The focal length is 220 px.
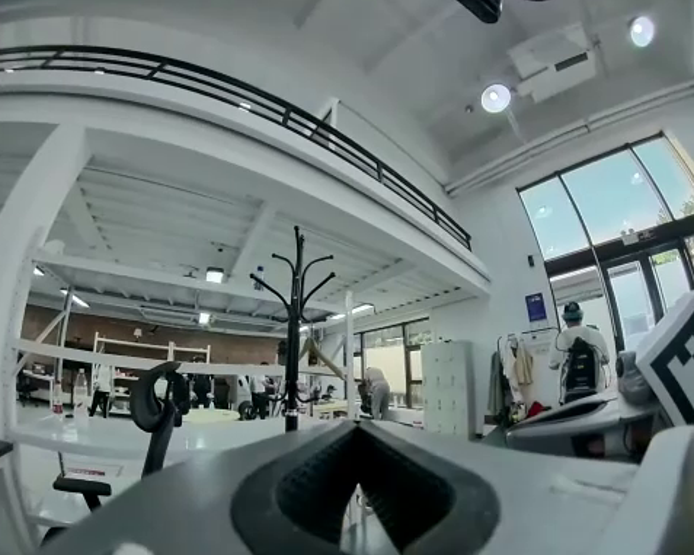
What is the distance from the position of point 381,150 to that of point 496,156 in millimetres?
2379

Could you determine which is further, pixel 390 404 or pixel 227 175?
pixel 390 404

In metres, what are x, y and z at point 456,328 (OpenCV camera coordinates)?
(2.101, 0.943, 3.859)

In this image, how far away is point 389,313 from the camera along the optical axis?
5152mm

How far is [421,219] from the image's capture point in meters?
2.29

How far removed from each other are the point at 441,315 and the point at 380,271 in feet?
6.12

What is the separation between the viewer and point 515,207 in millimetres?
3497

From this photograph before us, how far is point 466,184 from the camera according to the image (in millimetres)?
3970

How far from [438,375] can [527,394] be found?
1.58 metres

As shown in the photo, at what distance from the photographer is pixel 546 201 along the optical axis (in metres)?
3.19

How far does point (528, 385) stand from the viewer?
8.479ft

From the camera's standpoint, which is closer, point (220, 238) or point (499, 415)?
point (220, 238)

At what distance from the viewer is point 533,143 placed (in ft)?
9.60

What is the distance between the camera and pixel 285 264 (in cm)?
305.8

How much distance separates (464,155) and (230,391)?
7184 mm

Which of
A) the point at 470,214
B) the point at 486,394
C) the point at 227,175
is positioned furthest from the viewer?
the point at 470,214

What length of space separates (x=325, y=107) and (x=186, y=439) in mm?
4041

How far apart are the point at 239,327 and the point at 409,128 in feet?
16.99

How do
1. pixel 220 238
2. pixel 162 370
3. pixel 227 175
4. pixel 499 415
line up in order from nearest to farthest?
pixel 162 370
pixel 227 175
pixel 220 238
pixel 499 415

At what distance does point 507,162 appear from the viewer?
3398 millimetres

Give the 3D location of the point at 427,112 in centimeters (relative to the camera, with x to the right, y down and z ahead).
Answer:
(135.5, -292.8, 333.9)

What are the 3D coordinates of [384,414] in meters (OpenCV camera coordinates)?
(0.878, 3.171, 4.452)

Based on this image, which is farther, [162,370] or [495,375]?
[495,375]
